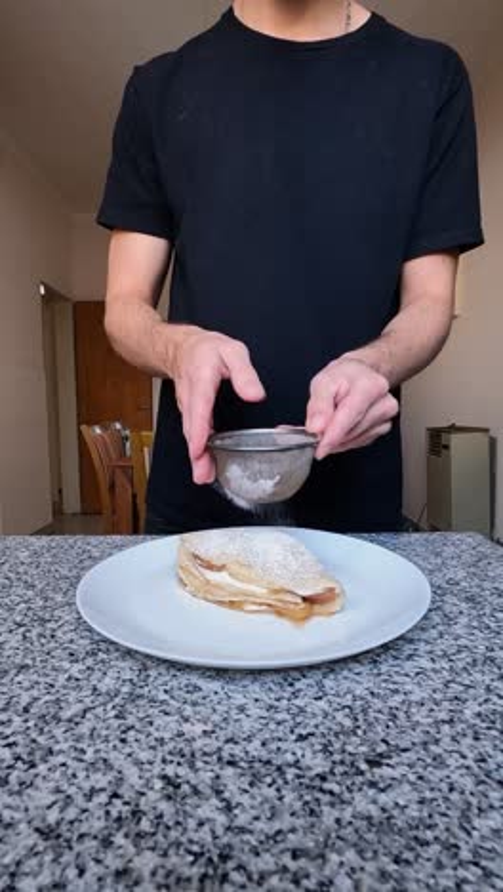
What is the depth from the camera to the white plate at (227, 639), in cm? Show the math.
Edges: (77, 612), (430, 592)
Actual size across the line of sight ≈ 26.8 cm
Size in the image = √((430 − 77)² + (612 − 592)²) = 354 px
Focal length ≈ 590 px
Depth = focal length × actual size / size in the image = 590 × 26.8 / 354 = 44.7 cm
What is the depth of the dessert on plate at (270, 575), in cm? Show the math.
Edges: (177, 557), (342, 591)
Actual size across the line of sight ≈ 13.9 cm
Size in the image = √((342 − 177)² + (591 − 557)²) = 168 px
Depth = focal length × actual size / size in the image = 590 × 13.9 / 168 = 48.8 cm
